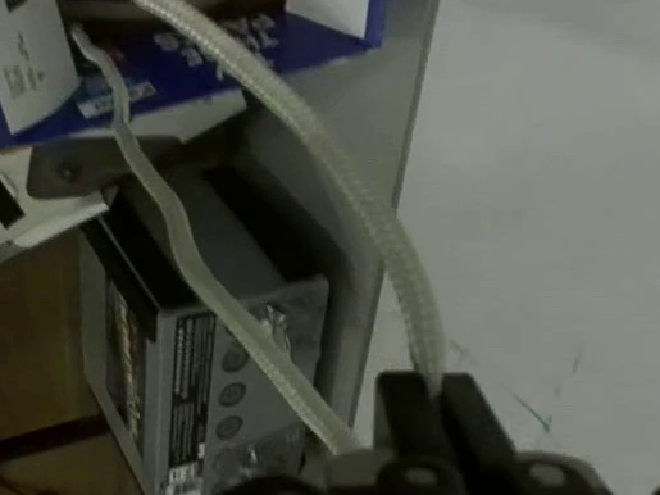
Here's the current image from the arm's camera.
**What depth does the camera see the surface at (x=17, y=395) at (mm)?**
895

**Please estimate how far the surface at (x=19, y=345) lies from the surface at (x=354, y=259). I need it in mm.**
346

**Give the depth of the surface at (x=130, y=381) relative to the camera. I need it in mm.**
758

**Need the camera-distance difference: the surface at (x=112, y=411) minus the surface at (x=328, y=22). I need it in mm.**
243

**Estimate how far from the lens the surface at (x=19, y=345) is. I need it in mm.**
866

**The surface at (x=645, y=255) — depth (mm)?**
488

**Guess how far the surface at (x=354, y=259) is from the lens. I need it in mm.**
739

